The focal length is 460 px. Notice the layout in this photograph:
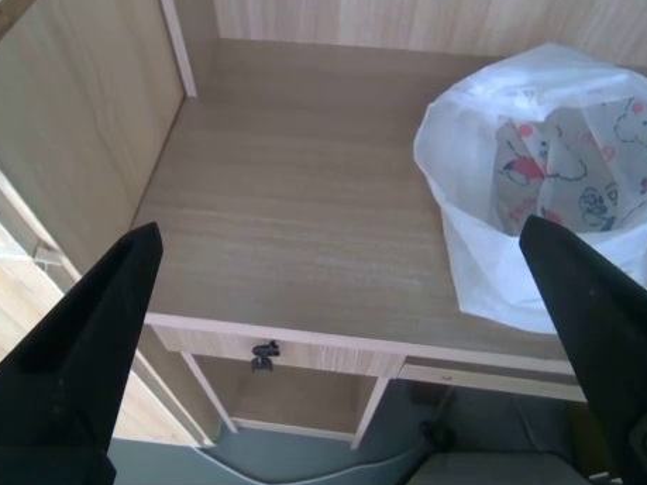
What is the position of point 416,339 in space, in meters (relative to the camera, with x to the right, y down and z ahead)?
(0.084, 0.088, 0.428)

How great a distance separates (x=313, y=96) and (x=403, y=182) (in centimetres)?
18.2

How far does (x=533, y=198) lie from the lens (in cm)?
53.5

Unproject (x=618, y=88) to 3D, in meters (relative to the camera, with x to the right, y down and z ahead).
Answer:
(0.309, -0.162, 0.511)

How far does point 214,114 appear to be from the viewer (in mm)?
594

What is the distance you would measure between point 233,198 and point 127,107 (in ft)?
0.461

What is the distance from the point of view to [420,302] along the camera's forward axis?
0.451 metres

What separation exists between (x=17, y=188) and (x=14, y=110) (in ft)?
0.166

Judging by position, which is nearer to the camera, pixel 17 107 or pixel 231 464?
pixel 17 107

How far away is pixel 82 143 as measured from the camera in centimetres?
37.7

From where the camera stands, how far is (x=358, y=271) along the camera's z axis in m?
0.469

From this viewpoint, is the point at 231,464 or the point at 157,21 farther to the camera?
the point at 231,464

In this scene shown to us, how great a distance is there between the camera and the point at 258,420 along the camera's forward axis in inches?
36.31

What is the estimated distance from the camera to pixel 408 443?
1.005 meters

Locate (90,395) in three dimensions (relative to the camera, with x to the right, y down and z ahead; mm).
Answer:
(-45, 30, 87)

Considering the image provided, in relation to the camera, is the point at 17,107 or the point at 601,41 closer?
the point at 17,107

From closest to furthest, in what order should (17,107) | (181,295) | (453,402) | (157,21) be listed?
1. (17,107)
2. (181,295)
3. (157,21)
4. (453,402)

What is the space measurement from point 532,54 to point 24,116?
51.6 cm

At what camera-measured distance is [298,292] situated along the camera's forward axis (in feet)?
1.479

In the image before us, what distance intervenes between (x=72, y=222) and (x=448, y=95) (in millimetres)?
423

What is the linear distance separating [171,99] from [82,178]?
0.220m

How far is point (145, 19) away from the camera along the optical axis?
0.476 meters

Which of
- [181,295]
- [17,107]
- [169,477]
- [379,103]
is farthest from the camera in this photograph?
[169,477]
